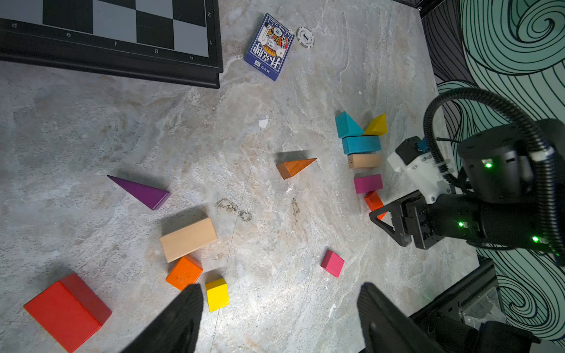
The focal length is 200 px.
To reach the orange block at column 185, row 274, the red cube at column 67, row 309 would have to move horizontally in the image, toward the right.
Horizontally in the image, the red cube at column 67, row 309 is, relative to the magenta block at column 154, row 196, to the left.
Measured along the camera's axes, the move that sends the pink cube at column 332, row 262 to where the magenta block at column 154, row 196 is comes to 231 mm left, 111 mm up and 102 mm back.
